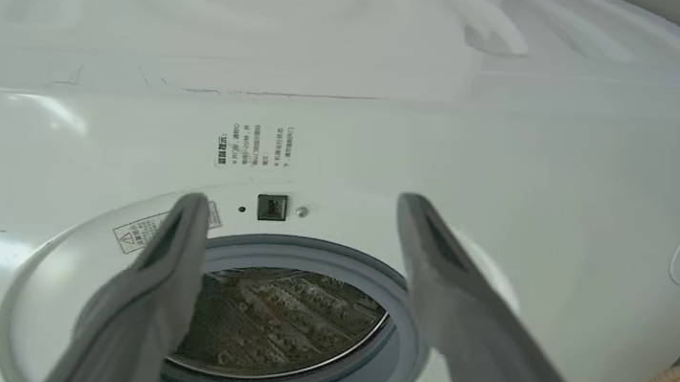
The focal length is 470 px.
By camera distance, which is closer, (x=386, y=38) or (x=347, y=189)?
(x=347, y=189)

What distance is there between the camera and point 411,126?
0.31m

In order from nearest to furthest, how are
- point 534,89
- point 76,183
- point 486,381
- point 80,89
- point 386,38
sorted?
point 486,381 → point 80,89 → point 76,183 → point 534,89 → point 386,38

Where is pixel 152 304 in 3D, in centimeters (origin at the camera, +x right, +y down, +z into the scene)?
(-3.2, 2.0, 7.9)

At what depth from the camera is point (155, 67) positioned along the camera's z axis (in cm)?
29.1

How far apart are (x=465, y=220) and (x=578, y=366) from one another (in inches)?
10.70

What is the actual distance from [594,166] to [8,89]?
38.7 centimetres

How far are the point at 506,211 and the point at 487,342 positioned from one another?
0.31m

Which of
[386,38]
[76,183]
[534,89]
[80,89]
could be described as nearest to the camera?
[80,89]

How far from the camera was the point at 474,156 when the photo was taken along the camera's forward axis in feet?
1.08

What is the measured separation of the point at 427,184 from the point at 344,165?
63 millimetres

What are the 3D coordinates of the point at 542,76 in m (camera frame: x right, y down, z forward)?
(0.153, -0.088, 0.370)

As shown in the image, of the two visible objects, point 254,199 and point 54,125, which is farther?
point 254,199

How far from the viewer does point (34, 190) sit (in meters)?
0.29

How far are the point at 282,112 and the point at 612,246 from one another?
0.30 meters

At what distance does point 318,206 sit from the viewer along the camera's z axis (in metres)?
0.36

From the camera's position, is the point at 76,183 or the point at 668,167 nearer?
the point at 76,183

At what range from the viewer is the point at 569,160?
0.34 meters

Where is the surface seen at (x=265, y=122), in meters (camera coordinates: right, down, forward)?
(-0.046, -0.043, 0.289)

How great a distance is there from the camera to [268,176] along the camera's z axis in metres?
0.31

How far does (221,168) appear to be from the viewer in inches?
11.96

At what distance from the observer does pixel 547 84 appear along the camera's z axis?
1.169 ft

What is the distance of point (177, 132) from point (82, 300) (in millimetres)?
203
